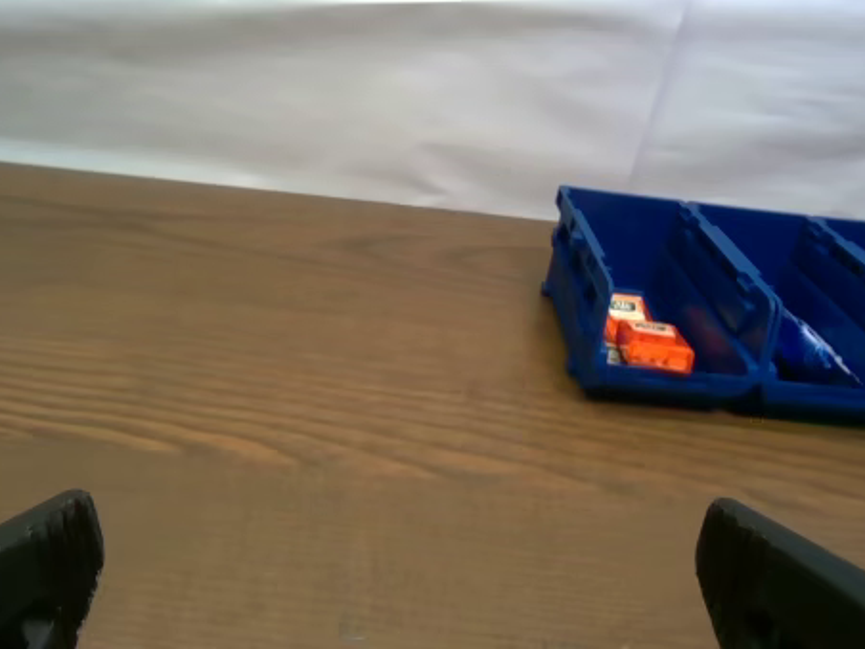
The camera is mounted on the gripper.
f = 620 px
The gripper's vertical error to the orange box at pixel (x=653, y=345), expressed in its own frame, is 0.113 meters down.
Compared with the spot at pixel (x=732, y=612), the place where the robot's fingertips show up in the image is higher.
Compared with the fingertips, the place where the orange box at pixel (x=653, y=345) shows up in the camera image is higher.
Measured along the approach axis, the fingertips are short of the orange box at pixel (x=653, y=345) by 0.261 meters.
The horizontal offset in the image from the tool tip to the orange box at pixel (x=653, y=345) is 0.144 meters to the right.
